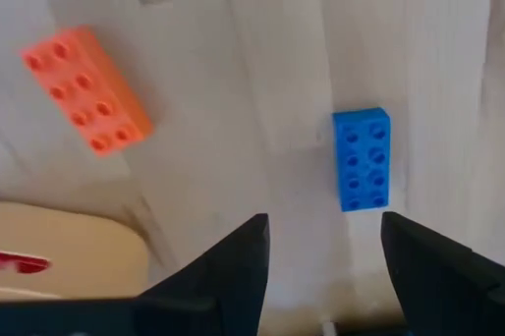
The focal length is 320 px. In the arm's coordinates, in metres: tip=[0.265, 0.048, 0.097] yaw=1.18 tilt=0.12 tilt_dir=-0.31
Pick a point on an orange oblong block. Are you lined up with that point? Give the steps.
Orange oblong block: pixel (68, 62)
Spot straight below the gripper: (310, 129)
Error right in the picture ≈ -0.124 m
Error up in the picture ≈ 0.045 m
Picture right, in the arm's axes = (cos(yaw), sin(yaw)) = (cos(1.18), sin(1.18)) = (0.381, 0.925)
Picture up, in the arm's axes = (-sin(yaw), cos(yaw)) = (-0.925, 0.381)
Move = error right * picture right + error up * picture up = -0.124 * (0.381, 0.925) + 0.045 * (-0.925, 0.381) = (-0.089, -0.098) m
New position = tip + move = (0.265, 0.048) + (-0.089, -0.098) = (0.176, -0.050) m
Distance to move = sqrt((-0.089)^2 + (-0.098)^2) = 0.132 m
Lined up (within 0.02 m)? 0.132 >= 0.02, so no
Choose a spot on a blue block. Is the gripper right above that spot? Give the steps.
Blue block: pixel (361, 126)
Spot straight below the gripper: (310, 129)
Error right in the picture ≈ 0.028 m
Error up in the picture ≈ 0.007 m
Picture right, in the arm's axes = (cos(yaw), sin(yaw)) = (cos(1.18), sin(1.18)) = (0.381, 0.925)
Picture up, in the arm's axes = (-sin(yaw), cos(yaw)) = (-0.925, 0.381)
Move = error right * picture right + error up * picture up = 0.028 * (0.381, 0.925) + 0.007 * (-0.925, 0.381) = (0.004, 0.029) m
New position = tip + move = (0.265, 0.048) + (0.004, 0.029) = (0.269, 0.077) m
Distance to move = sqrt(0.004^2 + 0.029^2) = 0.029 m
Lined up (within 0.02 m)? 0.029 >= 0.02, so no
